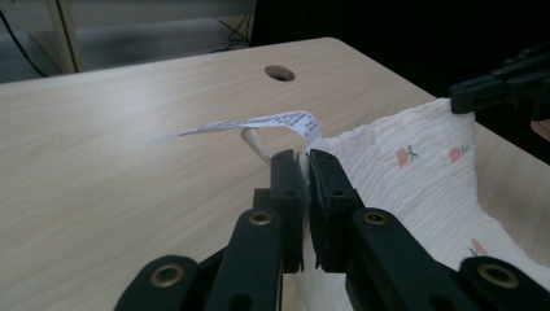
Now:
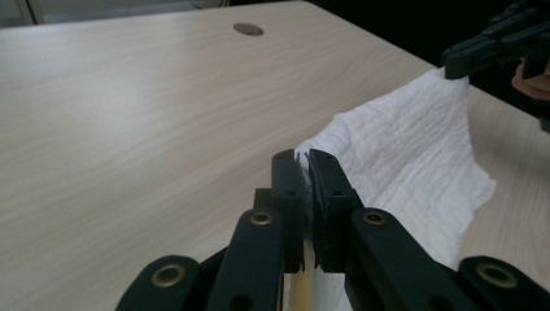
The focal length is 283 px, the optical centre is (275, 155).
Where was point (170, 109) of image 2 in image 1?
[204, 174]
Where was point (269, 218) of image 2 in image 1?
on the gripper
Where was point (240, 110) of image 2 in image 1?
hidden
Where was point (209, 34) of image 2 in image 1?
[241, 80]
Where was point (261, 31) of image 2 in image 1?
[292, 76]
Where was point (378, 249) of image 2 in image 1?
on the gripper
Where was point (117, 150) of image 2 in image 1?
[151, 228]
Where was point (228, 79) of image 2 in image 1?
[261, 136]
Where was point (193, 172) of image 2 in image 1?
hidden
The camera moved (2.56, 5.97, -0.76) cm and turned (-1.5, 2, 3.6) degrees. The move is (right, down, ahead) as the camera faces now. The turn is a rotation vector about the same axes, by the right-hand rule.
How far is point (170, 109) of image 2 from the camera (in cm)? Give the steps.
Match in image 1: (204, 174)
Lens distortion: small
Without the rotation = (204, 174) rotated by (1.5, -2, -3.6) degrees = (195, 171)
Shift in y = 171 − 109 = 62 px
Pixels from centre = 171 − 155 = 16 px
Depth = (focal length × move down − pixels from centre × move ahead) / shift = (283 × 5.97 − 16 × (-0.76)) / 62 = (1689.51 − (-12.16)) / 62 = 1701.67 / 62 = 27.4 cm
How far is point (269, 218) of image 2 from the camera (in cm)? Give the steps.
Match in image 1: it moves with the camera, so can't triangulate
Depth by eye ≈ 7.3 cm
